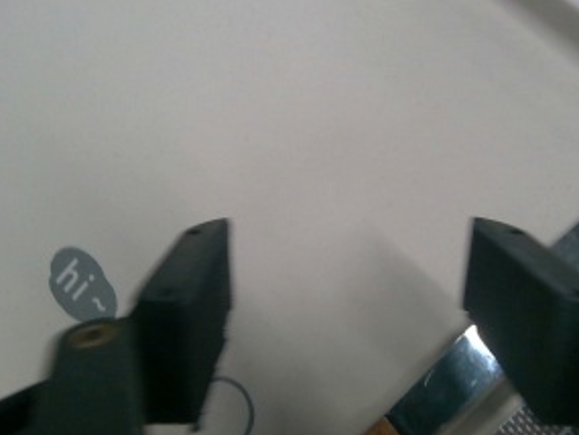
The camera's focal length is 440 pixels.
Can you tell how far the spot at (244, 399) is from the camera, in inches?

about 5.3 in

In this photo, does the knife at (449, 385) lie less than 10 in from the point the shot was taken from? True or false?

true

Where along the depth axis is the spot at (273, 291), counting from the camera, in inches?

about 5.6 in

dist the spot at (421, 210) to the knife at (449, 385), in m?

about 0.054 m

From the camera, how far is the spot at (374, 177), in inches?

about 5.8 in

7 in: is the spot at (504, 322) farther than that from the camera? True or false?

false

